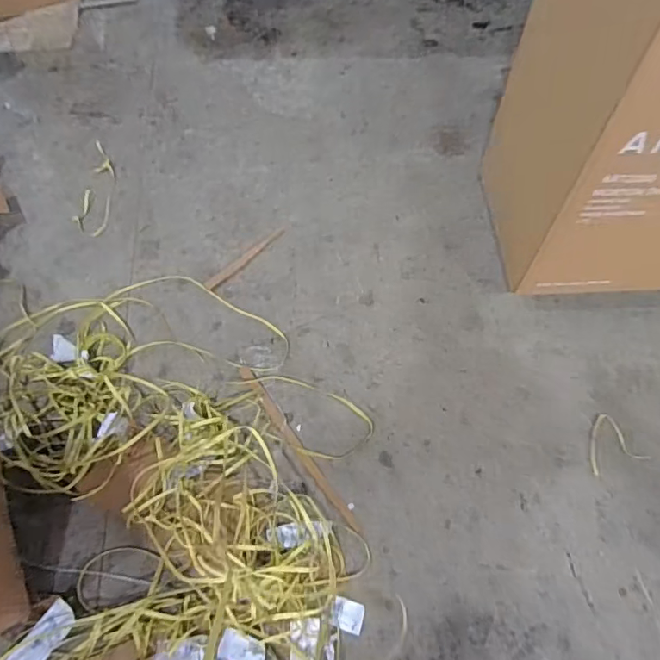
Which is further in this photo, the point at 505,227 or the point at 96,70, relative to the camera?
the point at 96,70

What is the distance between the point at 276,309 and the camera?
5.964 feet

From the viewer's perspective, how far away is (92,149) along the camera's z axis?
7.094 ft

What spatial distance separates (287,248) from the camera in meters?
1.953

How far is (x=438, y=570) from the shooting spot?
4.426 ft

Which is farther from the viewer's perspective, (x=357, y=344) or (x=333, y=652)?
(x=357, y=344)

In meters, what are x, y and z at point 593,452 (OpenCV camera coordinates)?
(0.835, 0.391, 1.528)

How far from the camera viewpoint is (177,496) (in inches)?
55.54

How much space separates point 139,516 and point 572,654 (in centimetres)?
126.5

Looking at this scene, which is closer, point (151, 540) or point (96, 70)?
point (151, 540)

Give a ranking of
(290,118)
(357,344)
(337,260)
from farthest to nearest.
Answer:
(290,118) > (337,260) > (357,344)

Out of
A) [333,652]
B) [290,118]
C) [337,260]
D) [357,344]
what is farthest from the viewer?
[290,118]

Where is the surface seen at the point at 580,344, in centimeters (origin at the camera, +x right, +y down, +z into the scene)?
(88.5, 5.4, 173.2)

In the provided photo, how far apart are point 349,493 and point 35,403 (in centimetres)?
107.5

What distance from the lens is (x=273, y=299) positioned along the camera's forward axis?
6.043 feet

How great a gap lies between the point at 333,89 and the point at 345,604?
2.238m

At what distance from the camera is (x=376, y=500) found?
1.465m

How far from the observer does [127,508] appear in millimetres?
1381

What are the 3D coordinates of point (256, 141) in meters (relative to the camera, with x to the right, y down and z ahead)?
(-0.330, -0.837, 2.273)

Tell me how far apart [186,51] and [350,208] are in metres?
1.277

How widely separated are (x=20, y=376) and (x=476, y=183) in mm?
1873

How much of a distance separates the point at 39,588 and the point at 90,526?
194 mm

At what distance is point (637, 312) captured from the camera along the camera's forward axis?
5.954 feet
